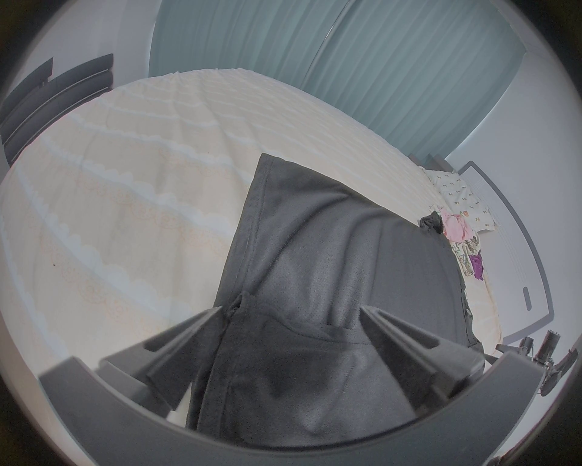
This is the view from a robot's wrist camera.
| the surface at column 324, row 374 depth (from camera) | 9.1 cm |
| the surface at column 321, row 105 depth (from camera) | 70.1 cm |
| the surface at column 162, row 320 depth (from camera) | 7.7 cm |
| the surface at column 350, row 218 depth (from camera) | 20.6 cm |
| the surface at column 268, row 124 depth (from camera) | 28.0 cm |
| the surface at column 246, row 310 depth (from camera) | 9.9 cm |
